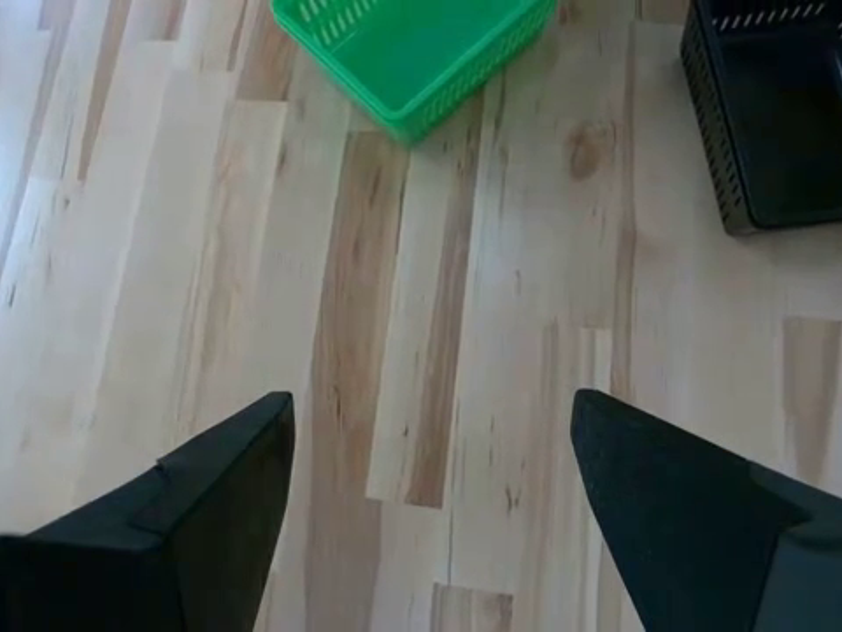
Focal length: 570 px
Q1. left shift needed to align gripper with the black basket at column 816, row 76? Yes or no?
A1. no

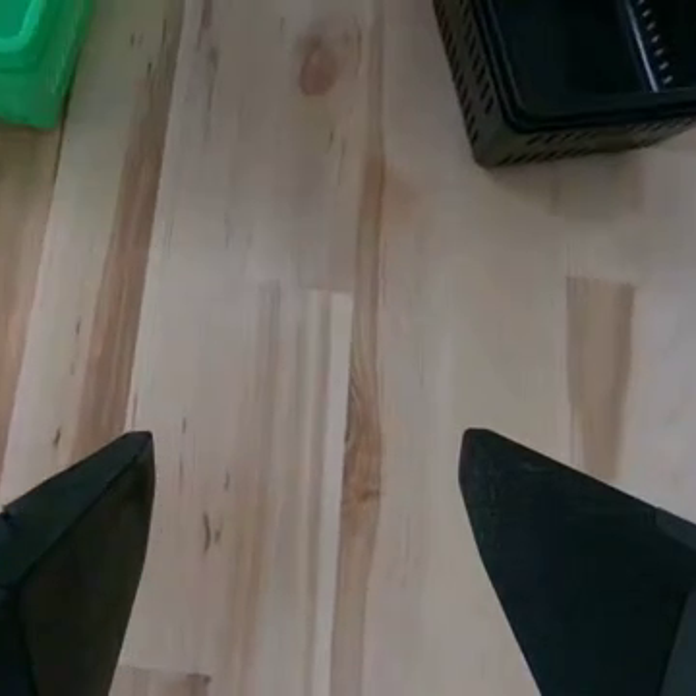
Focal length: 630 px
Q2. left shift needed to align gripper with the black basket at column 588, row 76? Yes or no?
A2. no

